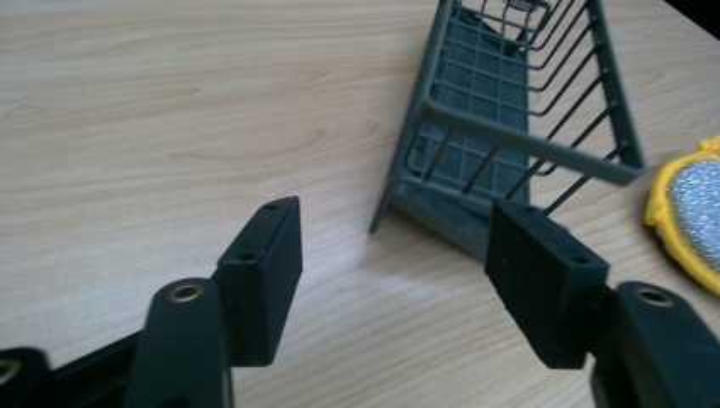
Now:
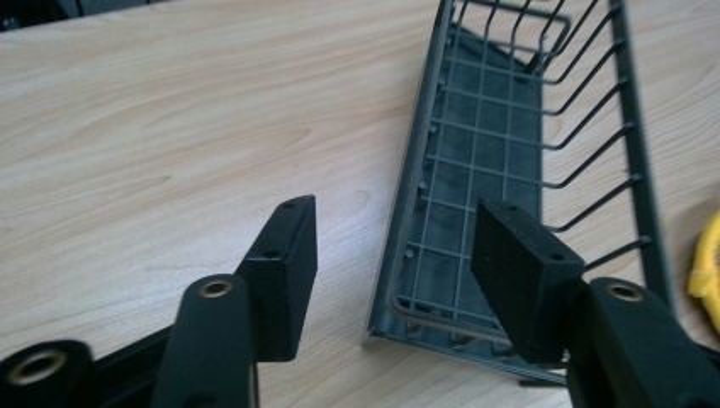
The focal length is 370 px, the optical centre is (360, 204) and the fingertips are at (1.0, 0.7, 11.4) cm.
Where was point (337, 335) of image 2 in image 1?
[346, 224]
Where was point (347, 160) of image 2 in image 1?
[359, 98]
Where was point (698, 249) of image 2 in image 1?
[653, 186]
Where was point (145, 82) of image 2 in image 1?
[181, 18]
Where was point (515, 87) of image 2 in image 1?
[505, 63]
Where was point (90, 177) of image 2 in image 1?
[125, 80]
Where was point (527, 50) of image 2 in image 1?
[514, 37]
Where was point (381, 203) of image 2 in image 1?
[388, 131]
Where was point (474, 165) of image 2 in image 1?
[470, 115]
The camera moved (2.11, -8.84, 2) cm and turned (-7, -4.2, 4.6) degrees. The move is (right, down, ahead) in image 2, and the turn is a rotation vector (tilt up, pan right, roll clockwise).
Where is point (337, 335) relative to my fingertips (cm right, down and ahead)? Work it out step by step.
Match in image 1: (346, 224)
Lens distortion: small
Corrected for the turn = (346, 224) rotated by (7, 4.2, -4.6) degrees = (373, 179)
Disparity in y = 179 - 335 = -156 px
Pixels from centre = 179 - 204 = -25 px
Depth = (focal length × move down - pixels from centre × move ahead) / disparity = (370 × (-8.84) - (-25) × 2) / (-156) = (-3270.8 - (-50)) / (-156) = -3220.8 / (-156) = 20.6 cm
Right of the camera = (x - centre x) × depth / focal length = (337 - 360) × 20.6 / 370 = -1.3 cm
Down from the camera = (y - centre y) × depth / focal length = (335 - 204) × 20.6 / 370 = 7.3 cm
From the fingertips = (right, down, depth) - fingertips = (-1.3, 7.3, 20.6) - (1.0, 0.7, 11.4) = (-2.3, 6.6, 9.2) cm
If I closed now, would that point be between the fingertips? no
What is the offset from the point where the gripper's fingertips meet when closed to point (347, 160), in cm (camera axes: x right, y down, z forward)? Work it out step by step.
Match in image 1: (359, 98)
Lens distortion: small
Corrected for the turn = (359, 98) rotated by (7, 4.2, -4.6) degrees = (376, 46)
Disparity in y = 46 - 160 = -114 px
Pixels from centre = 46 - 204 = -158 px
Depth = (focal length × move down - pixels from centre × move ahead) / disparity = (370 × (-8.84) - (-158) × 2) / (-114) = (-3270.8 - (-316)) / (-114) = -2954.8 / (-114) = 25.9 cm
Right of the camera = (x - centre x) × depth / focal length = (347 - 360) × 25.9 / 370 = -0.9 cm
Down from the camera = (y - centre y) × depth / focal length = (160 - 204) × 25.9 / 370 = -3.1 cm
From the fingertips = (right, down, depth) - fingertips = (-0.9, -3.1, 25.9) - (1.0, 0.7, 11.4) = (-1.9, -3.8, 14.5) cm
If I closed now, would that point be between the fingertips? no
